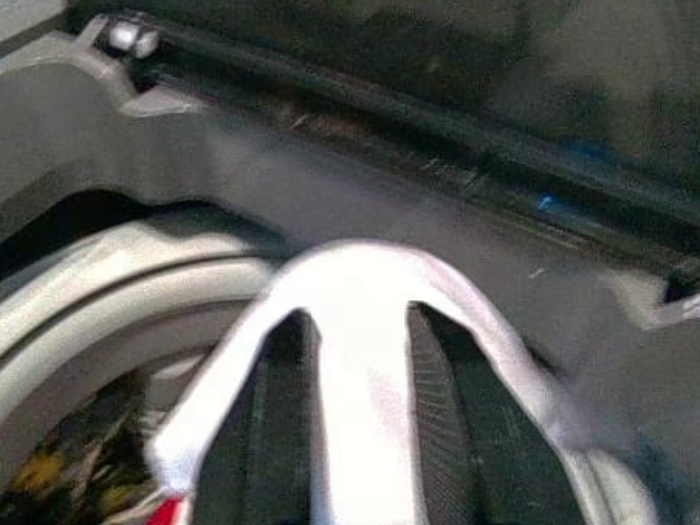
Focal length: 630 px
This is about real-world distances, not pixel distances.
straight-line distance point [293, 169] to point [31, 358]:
0.211m
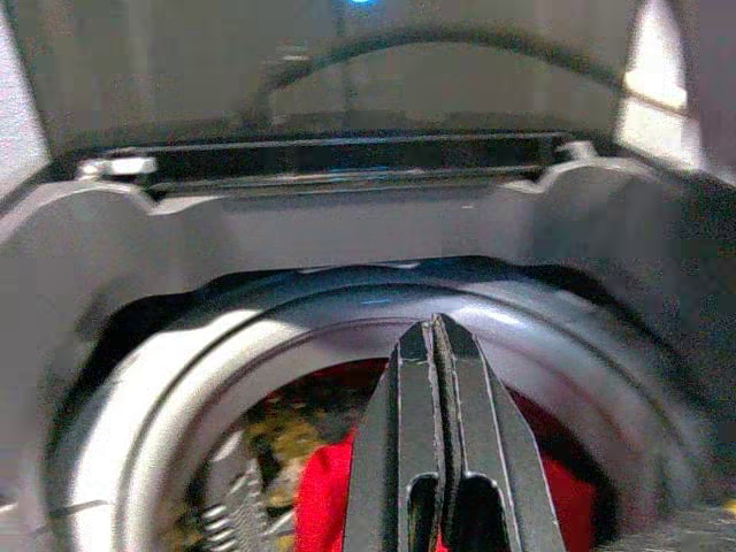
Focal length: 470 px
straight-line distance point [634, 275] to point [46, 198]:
0.399m
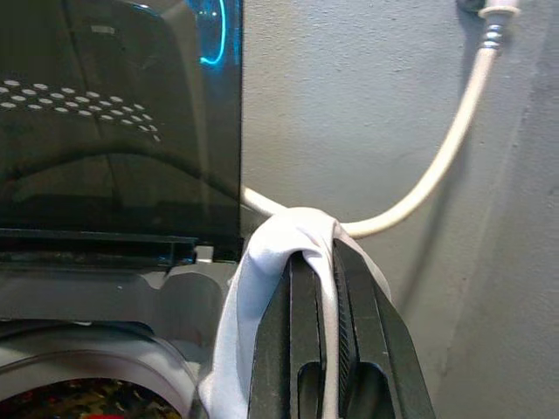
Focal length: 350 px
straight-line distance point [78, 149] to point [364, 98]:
0.341m
